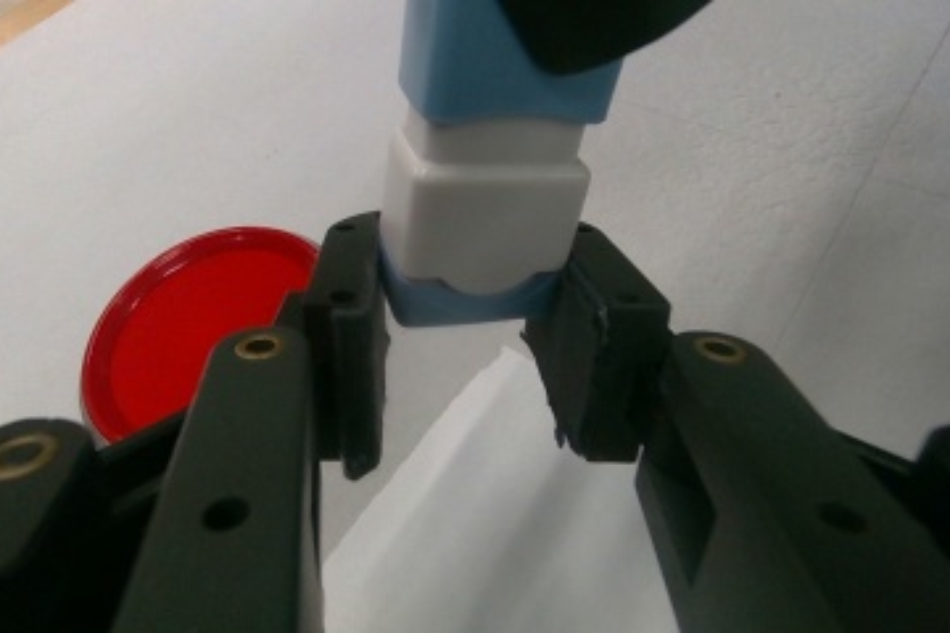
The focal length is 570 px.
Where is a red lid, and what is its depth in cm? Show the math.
Position in the image: (212, 288)
Edge pixels: (87, 411), (274, 229)
Size in the image = sqrt((274 - 87)^2 + (411 - 229)^2) = 261 px
Real size ≈ 7.1 cm
Distance = focal length * real size / size in the image = 570 * 7.1 / 261 = 15.5 cm
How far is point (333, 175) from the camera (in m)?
0.205
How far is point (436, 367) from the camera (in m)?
0.156
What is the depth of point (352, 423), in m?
0.083
